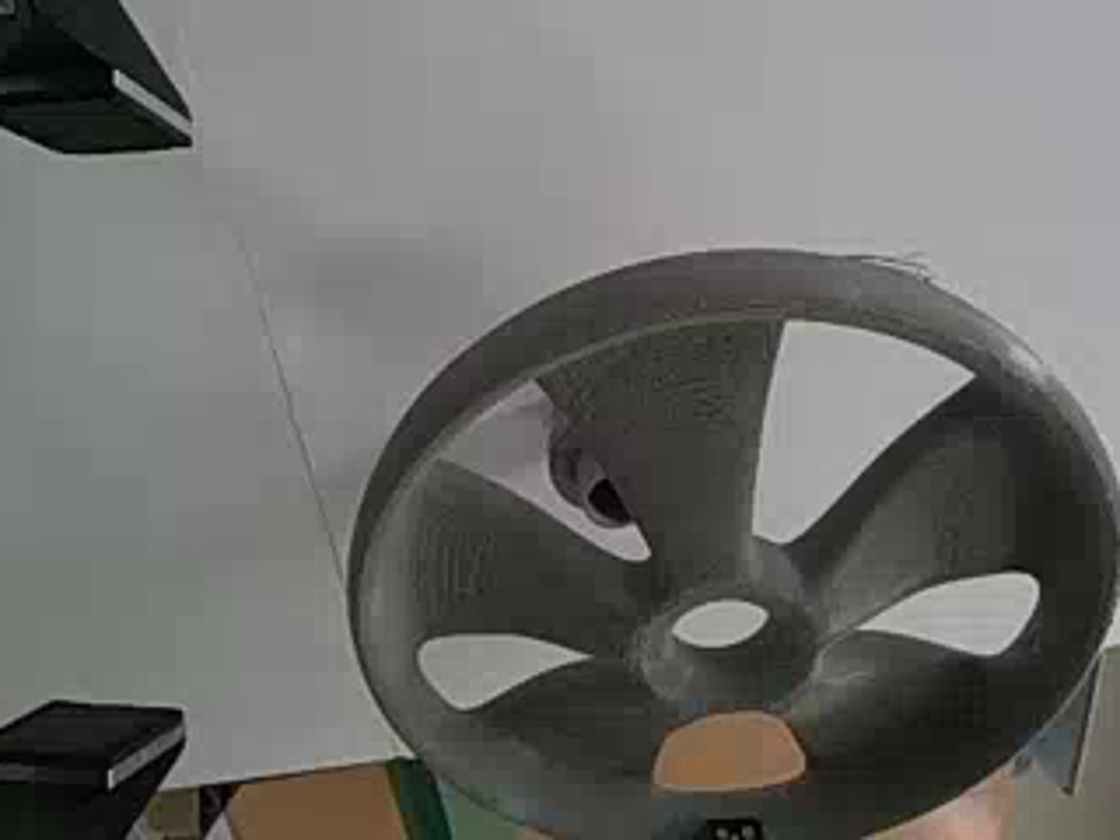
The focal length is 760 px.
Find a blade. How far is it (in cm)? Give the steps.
Pixel: (512, 575)
Edges: (406, 527), (619, 655)
Apparent size = √((619 - 406)² + (655 - 527)²) = 249 px
True size ≈ 9.5 cm
Depth = focal length · true size / apparent size = 760 · 9.5 / 249 = 29.0 cm
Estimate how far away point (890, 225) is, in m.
0.473
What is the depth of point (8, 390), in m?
0.479
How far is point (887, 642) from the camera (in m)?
0.321
